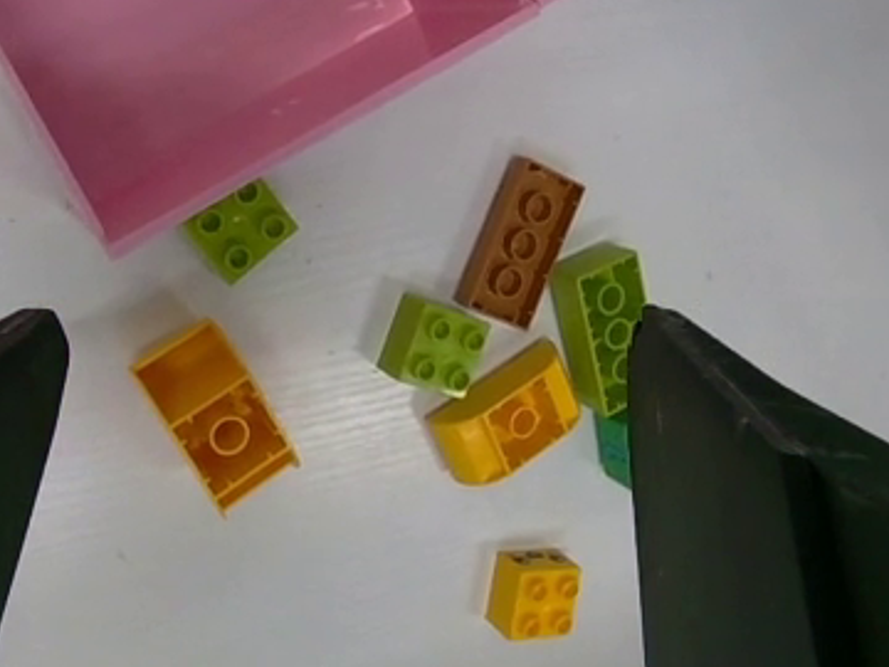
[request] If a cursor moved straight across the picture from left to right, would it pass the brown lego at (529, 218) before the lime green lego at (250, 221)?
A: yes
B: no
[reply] B
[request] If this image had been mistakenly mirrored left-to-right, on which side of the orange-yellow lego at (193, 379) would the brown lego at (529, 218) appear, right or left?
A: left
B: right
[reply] A
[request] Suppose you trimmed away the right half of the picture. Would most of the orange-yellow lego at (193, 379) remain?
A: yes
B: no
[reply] A
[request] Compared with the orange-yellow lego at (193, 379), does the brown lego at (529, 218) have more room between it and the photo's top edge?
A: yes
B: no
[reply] B
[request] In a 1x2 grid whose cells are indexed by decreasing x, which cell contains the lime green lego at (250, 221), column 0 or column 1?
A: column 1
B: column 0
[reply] A
